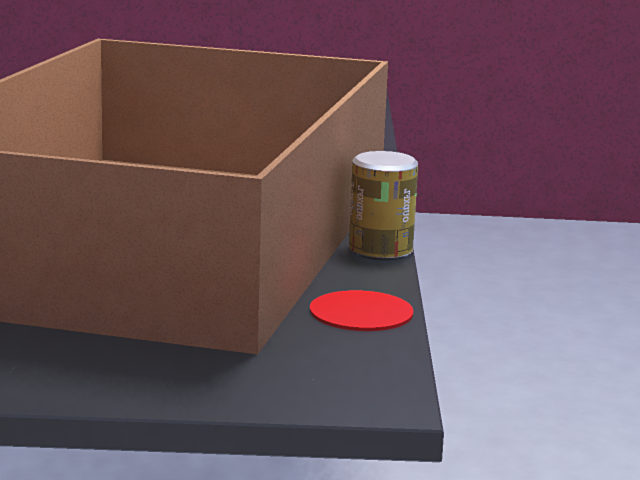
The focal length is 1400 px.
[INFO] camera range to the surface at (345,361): 1.30 meters
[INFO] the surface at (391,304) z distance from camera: 1.44 meters
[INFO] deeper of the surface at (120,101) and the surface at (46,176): the surface at (120,101)
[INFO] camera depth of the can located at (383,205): 1.56 meters
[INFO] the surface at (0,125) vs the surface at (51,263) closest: the surface at (51,263)
